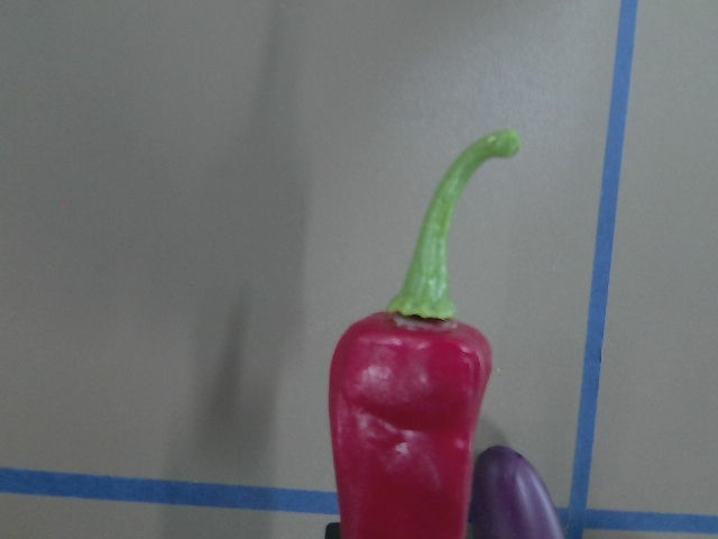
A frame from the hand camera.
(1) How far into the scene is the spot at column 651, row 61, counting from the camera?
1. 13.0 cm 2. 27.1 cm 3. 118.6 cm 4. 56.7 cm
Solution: 2. 27.1 cm
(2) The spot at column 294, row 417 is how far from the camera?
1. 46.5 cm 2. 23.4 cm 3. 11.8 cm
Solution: 2. 23.4 cm
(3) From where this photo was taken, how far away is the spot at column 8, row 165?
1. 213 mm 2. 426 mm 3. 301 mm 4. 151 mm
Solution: 1. 213 mm
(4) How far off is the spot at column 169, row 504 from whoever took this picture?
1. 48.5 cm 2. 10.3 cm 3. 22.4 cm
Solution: 3. 22.4 cm
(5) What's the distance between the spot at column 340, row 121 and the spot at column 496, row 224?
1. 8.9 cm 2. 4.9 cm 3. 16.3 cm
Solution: 1. 8.9 cm
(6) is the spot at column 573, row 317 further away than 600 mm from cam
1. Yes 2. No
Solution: 2. No
